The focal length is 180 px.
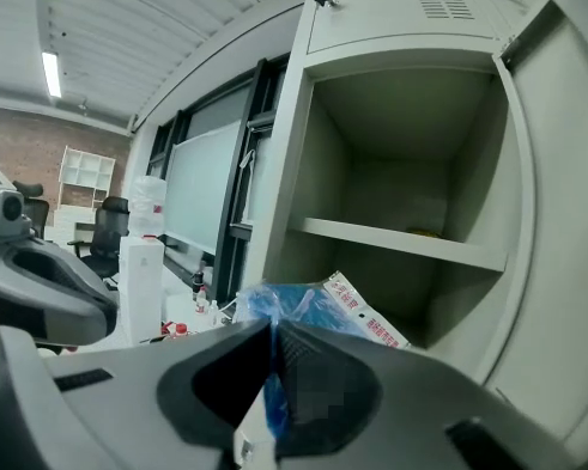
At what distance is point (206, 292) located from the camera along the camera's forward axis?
4.595 ft

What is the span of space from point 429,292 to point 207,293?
58.54 inches

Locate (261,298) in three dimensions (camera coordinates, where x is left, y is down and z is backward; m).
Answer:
(0.022, 0.044, -0.120)

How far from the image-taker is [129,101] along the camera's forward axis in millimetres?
2042

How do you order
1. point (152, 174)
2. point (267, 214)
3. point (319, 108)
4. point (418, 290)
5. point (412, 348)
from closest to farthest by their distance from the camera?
point (267, 214)
point (319, 108)
point (412, 348)
point (418, 290)
point (152, 174)

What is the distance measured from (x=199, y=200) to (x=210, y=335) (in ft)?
6.12

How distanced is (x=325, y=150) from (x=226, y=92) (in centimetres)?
212.1

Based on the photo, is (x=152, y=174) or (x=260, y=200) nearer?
(x=260, y=200)

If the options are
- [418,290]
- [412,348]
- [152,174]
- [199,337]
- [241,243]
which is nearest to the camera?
[199,337]

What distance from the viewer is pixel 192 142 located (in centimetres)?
187.1

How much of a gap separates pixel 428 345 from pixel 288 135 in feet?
1.56

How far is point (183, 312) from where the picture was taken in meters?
1.24

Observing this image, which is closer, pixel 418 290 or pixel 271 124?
pixel 418 290

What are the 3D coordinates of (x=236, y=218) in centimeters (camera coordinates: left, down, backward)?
(43.2, -12.7, -131.7)

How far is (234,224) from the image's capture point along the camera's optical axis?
51.20 inches

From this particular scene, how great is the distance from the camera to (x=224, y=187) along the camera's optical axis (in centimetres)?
144.8

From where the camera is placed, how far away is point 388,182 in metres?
0.51

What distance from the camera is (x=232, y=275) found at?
143.6 cm

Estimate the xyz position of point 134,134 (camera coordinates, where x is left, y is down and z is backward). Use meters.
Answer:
(3.315, -2.146, -2.688)

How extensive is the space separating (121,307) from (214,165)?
150.9 centimetres

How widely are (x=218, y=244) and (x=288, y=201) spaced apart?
1251 mm

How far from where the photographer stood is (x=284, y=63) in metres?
1.25

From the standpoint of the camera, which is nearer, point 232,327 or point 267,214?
point 232,327
